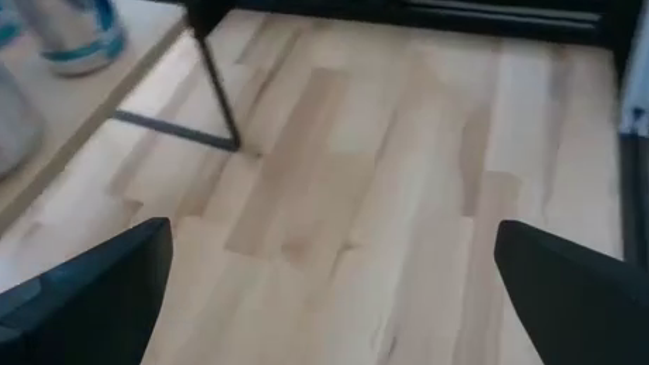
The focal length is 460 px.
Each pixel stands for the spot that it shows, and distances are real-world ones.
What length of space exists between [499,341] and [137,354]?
27.3 centimetres

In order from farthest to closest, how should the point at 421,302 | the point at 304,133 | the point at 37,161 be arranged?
the point at 304,133
the point at 421,302
the point at 37,161

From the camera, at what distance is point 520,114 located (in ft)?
1.364

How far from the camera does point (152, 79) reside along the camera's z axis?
489 millimetres

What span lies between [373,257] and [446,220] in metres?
0.065

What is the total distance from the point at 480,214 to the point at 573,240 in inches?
2.54

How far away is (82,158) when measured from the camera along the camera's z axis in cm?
43.0

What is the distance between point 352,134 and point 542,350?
13.09 inches

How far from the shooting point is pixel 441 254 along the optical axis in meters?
0.344

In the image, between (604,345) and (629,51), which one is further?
(629,51)

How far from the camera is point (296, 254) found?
13.97 inches

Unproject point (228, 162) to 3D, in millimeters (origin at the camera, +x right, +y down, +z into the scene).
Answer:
(-88, -18, 412)

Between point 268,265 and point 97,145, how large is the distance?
8.88 inches

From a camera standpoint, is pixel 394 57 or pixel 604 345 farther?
pixel 394 57

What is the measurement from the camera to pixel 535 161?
0.386m

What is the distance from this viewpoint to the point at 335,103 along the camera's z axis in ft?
1.454

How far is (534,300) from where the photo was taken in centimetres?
9.7

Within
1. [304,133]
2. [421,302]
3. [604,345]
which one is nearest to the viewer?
[604,345]

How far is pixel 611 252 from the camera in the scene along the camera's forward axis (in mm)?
333

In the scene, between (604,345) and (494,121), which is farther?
(494,121)

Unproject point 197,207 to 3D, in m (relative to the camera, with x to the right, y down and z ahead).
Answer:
(-0.109, 0.022, 0.386)

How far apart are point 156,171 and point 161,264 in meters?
0.337

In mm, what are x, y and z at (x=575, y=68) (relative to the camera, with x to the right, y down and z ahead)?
(237, -109, 442)
